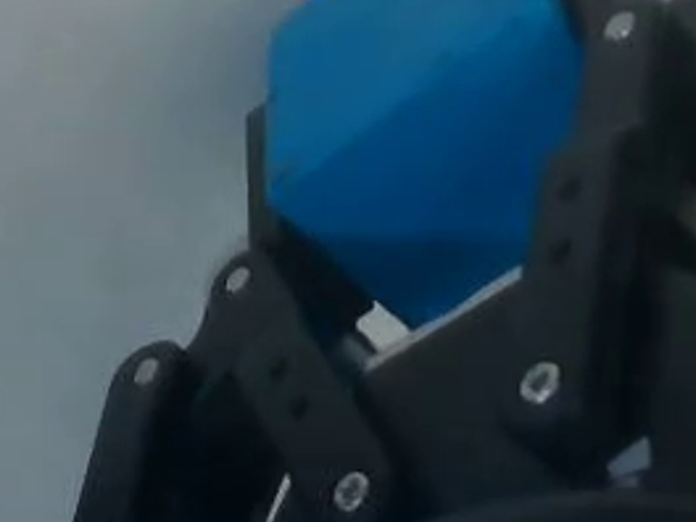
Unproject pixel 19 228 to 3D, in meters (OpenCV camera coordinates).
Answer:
(-0.076, -0.008, 0.365)

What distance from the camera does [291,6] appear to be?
328mm

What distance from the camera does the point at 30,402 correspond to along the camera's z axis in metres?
0.398

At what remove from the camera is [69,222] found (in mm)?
364

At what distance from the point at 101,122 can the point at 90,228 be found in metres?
0.029

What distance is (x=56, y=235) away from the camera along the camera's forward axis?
1.201 ft

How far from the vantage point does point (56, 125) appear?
1.142 feet

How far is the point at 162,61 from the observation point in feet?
1.107

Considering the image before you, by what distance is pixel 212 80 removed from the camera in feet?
1.114

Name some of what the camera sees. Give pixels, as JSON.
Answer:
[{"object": "blue cube", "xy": [425, 117]}]

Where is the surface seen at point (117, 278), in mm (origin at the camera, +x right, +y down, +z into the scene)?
(-54, 4, 373)

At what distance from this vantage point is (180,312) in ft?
1.241
